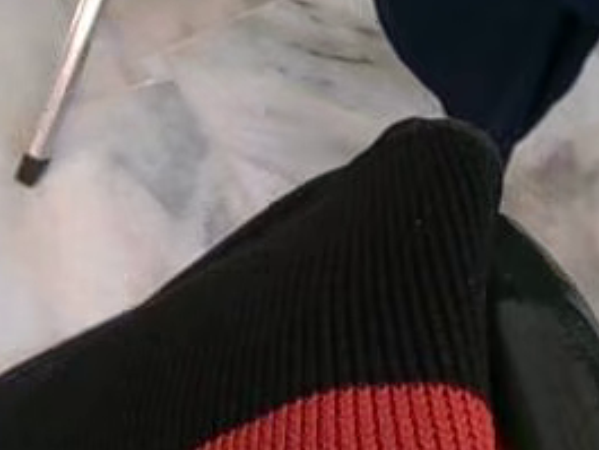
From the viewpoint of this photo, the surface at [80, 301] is 96.4 cm away.
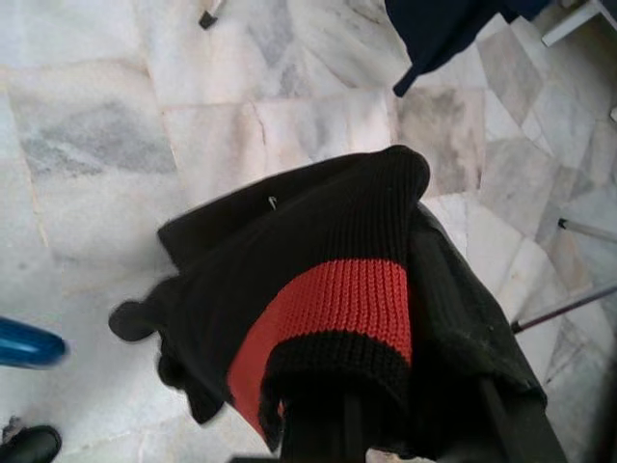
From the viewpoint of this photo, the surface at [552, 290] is 115.8 cm away.
